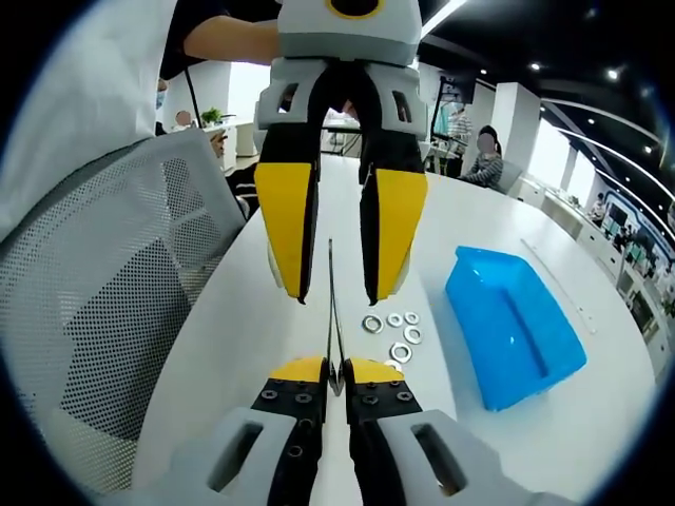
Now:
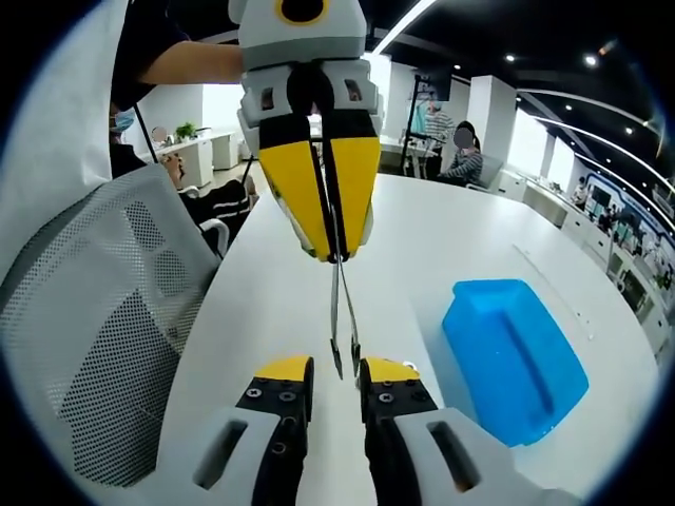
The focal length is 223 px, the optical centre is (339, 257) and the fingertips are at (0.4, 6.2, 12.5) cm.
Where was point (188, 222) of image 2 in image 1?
[222, 185]
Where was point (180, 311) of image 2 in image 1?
[203, 265]
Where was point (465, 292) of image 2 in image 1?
[468, 257]
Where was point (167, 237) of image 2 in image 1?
[202, 193]
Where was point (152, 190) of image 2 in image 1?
[192, 151]
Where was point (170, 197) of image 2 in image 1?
[208, 160]
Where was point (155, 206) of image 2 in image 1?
[193, 165]
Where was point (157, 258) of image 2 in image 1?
[190, 212]
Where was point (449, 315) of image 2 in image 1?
[452, 279]
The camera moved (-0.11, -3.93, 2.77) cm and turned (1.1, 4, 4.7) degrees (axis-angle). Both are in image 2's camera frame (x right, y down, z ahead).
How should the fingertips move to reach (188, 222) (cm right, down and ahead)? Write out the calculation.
Same point in image 1: (222, 185)
Lens distortion: too large to triangulate
Depth ≈ 22.5 cm
Right of the camera ≈ -18.4 cm
Down from the camera ≈ -4.2 cm
Offset = (right, down, depth) - fingertips = (-18.4, -4.2, 22.5) - (0.4, 6.2, 12.5) = (-18.8, -10.4, 10.0) cm
If I closed now, would that point be between the fingertips? no
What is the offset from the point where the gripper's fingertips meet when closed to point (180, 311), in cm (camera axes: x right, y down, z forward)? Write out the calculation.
Same point in image 1: (203, 265)
Lens distortion: too large to triangulate
Depth ≈ 20.2 cm
Right of the camera ≈ -18.0 cm
Down from the camera ≈ 6.1 cm
Offset = (right, down, depth) - fingertips = (-18.0, 6.1, 20.2) - (0.4, 6.2, 12.5) = (-18.4, -0.1, 7.7) cm
If I closed now, would that point be between the fingertips? no
